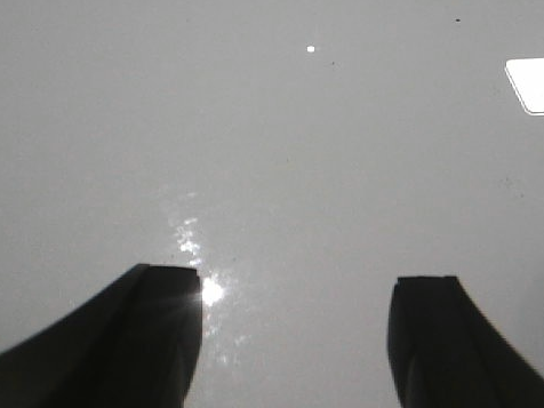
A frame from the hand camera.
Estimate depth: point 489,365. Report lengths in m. 0.086m
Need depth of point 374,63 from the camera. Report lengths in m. 0.581m
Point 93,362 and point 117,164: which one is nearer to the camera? point 93,362
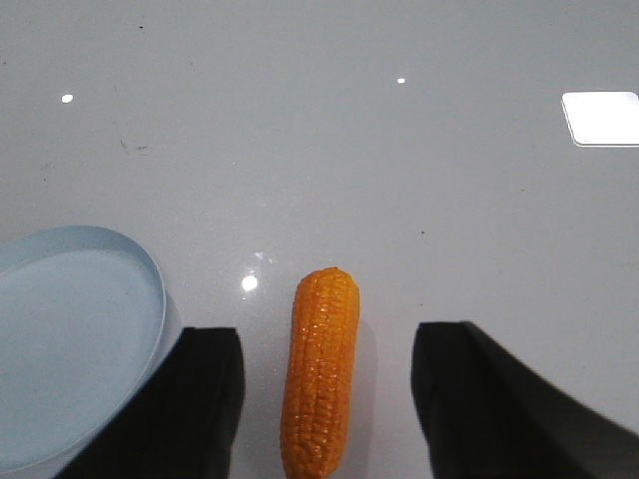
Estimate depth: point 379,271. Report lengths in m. 0.376m
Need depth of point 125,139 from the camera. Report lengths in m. 0.493m
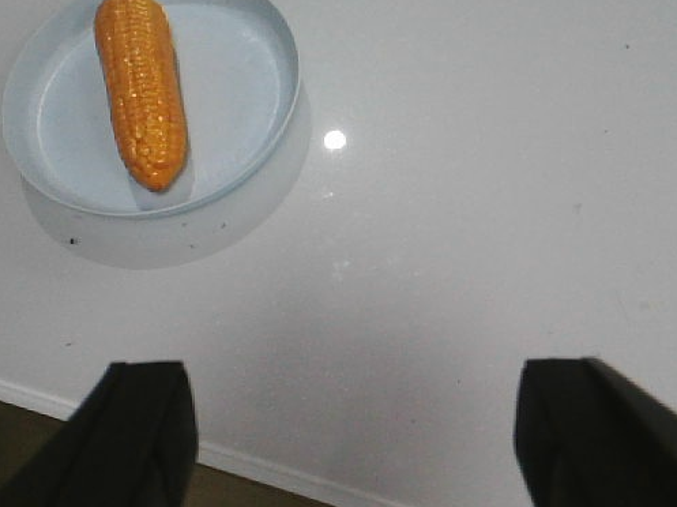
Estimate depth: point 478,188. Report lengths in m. 0.382m
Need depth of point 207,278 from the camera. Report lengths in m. 0.376m
